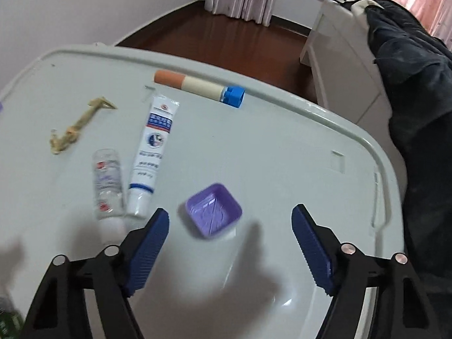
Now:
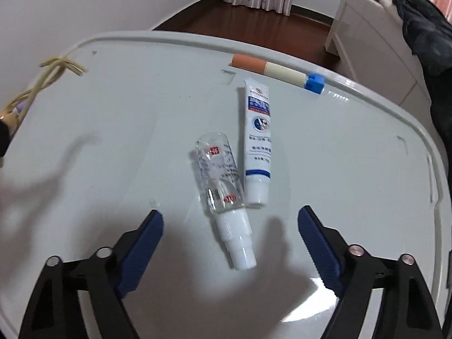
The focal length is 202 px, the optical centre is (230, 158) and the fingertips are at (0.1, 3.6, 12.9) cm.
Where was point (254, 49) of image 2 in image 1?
[184, 63]
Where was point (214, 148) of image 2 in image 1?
[100, 163]
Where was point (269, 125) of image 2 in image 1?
[164, 141]
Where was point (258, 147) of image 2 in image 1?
[145, 163]
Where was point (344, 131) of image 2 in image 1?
[256, 146]
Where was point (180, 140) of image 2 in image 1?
[89, 155]
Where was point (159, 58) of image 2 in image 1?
[100, 73]
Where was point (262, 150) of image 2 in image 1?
[147, 166]
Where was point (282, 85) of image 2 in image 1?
[198, 100]
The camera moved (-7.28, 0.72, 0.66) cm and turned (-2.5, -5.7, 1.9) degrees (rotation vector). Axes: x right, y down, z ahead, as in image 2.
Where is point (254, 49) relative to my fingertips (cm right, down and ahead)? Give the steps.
Match in image 1: (184, 63)
Lens distortion: too large to triangulate
Estimated depth ≈ 22.5 cm
Right of the camera ≈ 3.0 cm
Down from the camera ≈ -13.6 cm
Offset = (right, down, depth) - fingertips = (3.0, -13.6, 22.5) - (0.1, 3.6, 12.9) = (2.9, -17.2, 9.6) cm
Is that point where the fingertips would close? no
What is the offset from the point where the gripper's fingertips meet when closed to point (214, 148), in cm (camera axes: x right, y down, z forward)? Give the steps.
Match in image 1: (100, 163)
Lens distortion: too large to triangulate
Estimated depth ≈ 13.8 cm
Right of the camera = (x - centre x) * depth / focal length = (214 - 230) * 13.8 / 202 = -1.1 cm
Down from the camera = (y - centre y) * depth / focal length = (148 - 158) * 13.8 / 202 = -0.7 cm
Offset = (right, down, depth) - fingertips = (-1.1, -0.7, 13.8) - (0.1, 3.6, 12.9) = (-1.2, -4.3, 0.9) cm
Is that point where the fingertips would close? no
